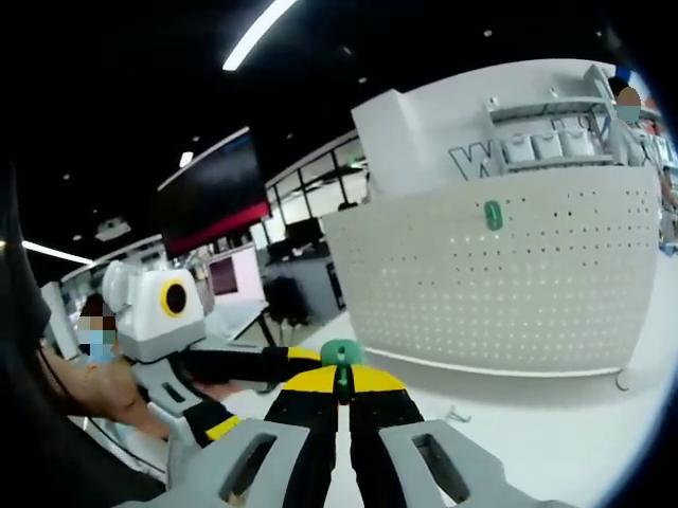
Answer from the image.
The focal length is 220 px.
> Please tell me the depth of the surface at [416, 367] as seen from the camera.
45.2 centimetres
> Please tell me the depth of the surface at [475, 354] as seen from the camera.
36.5 centimetres
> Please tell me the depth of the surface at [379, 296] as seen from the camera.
48.6 centimetres
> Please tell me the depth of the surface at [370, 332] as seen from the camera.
54.9 centimetres
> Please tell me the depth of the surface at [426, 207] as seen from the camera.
35.0 centimetres
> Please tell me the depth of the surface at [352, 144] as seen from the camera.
357.5 centimetres
